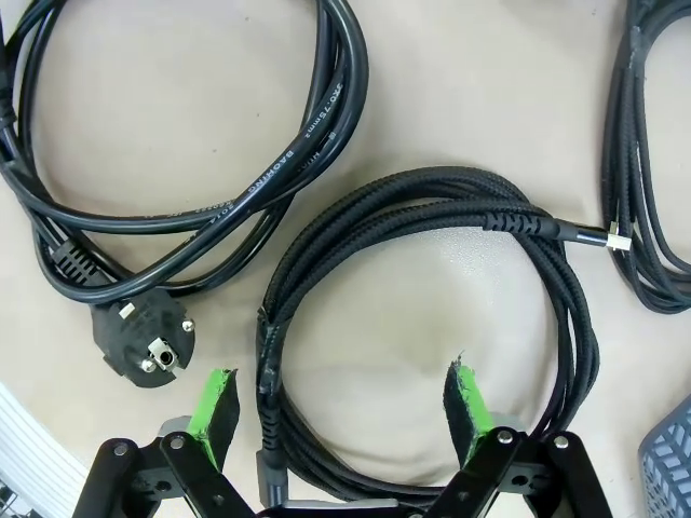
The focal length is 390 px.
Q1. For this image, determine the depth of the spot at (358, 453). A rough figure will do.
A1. About 0.18 m from the camera.

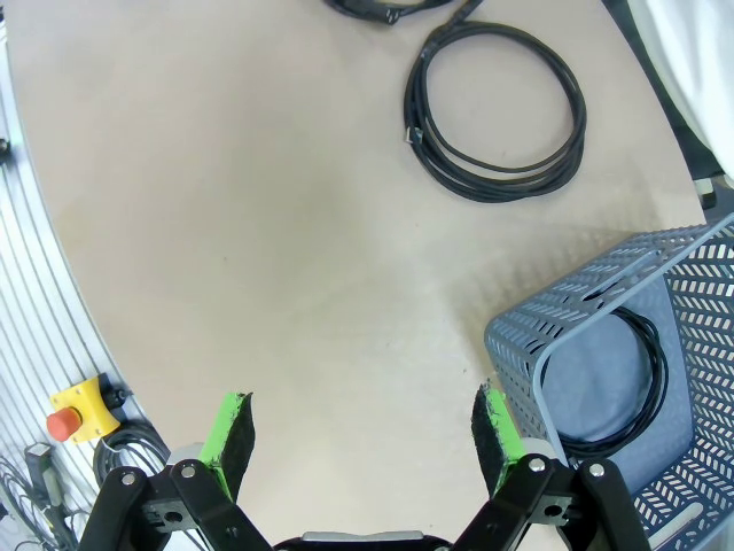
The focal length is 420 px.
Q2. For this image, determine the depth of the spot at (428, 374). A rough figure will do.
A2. About 0.34 m from the camera.

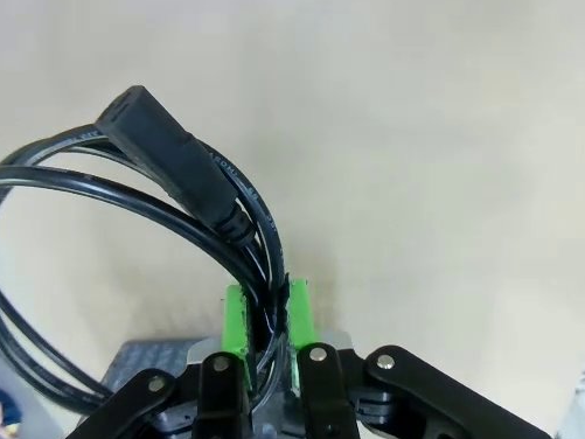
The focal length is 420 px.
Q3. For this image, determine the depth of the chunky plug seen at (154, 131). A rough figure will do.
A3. About 0.10 m from the camera.

